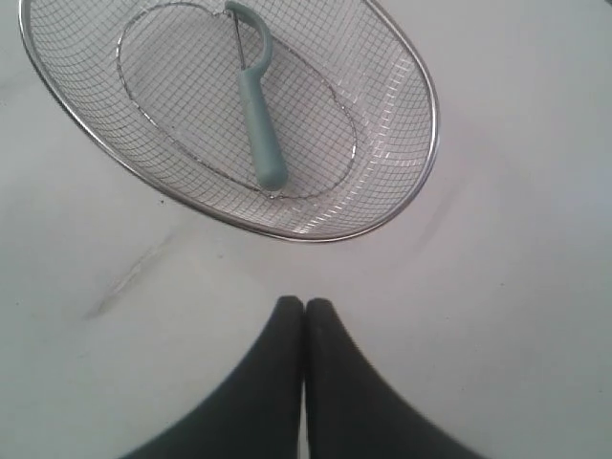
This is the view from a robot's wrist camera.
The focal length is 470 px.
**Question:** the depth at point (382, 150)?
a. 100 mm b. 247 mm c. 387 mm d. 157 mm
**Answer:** c

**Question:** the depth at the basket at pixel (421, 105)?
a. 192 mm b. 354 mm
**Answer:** b

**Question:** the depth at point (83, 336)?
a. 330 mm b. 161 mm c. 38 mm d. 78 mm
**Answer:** a

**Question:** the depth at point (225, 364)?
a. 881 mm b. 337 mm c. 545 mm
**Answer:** b

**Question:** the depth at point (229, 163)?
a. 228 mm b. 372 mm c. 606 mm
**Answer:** b

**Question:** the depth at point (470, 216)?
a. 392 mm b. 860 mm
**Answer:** a

